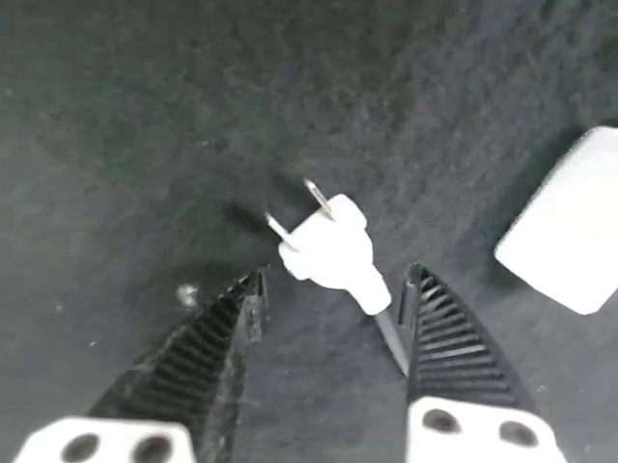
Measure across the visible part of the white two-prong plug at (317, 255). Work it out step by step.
Real size ≈ 2.5 cm
Endpoints: (285, 268), (368, 237)
Apparent size = √((368 − 285)² + (268 − 237)²) = 89 px
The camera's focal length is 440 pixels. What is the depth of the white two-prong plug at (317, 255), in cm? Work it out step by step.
Depth = focal length × real size ÷ apparent size = 440 × 2.5 ÷ 89 = 12.4 cm
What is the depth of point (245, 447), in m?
0.17
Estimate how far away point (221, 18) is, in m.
0.09
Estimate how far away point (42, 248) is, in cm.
10.8
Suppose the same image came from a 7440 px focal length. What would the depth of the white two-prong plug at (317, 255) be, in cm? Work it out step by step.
Depth = focal length × real size ÷ apparent size = 7440 × 2.5 ÷ 89 = 209.0 cm
